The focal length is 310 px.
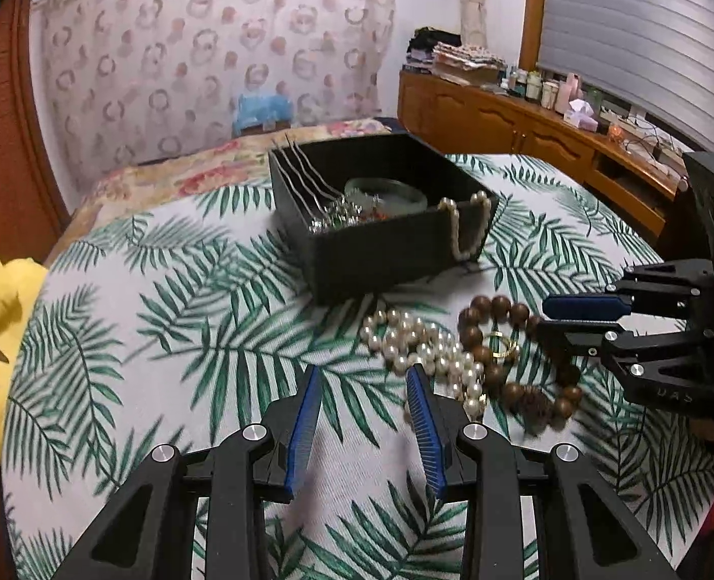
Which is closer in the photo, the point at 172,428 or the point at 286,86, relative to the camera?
the point at 172,428

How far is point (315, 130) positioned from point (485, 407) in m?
1.39

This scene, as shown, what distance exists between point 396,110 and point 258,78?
40.25 inches

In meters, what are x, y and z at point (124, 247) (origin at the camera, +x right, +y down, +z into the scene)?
(-0.219, -0.041, 0.233)

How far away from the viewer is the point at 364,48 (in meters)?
1.60

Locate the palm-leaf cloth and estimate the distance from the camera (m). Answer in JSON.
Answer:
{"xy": [203, 336], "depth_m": 0.173}

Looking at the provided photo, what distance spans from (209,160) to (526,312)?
127.4 cm

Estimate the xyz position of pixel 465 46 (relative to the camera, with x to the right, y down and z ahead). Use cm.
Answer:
(65.1, -149.6, 139.3)

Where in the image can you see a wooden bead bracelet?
[493,361]

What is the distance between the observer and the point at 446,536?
10.2 centimetres

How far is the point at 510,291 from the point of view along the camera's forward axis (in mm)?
205

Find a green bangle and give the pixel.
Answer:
(386, 191)

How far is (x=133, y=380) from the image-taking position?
0.483 ft

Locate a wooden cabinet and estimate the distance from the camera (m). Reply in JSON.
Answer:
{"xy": [518, 127], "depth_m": 1.183}

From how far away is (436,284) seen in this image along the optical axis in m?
0.21

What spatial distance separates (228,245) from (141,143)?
77.92 inches

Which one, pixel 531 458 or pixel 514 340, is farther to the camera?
pixel 514 340

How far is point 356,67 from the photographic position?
1687 millimetres

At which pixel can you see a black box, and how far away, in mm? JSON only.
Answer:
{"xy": [366, 260], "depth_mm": 175}

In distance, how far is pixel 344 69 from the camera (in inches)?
66.12

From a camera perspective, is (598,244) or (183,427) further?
(598,244)

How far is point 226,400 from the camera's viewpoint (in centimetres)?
14.6
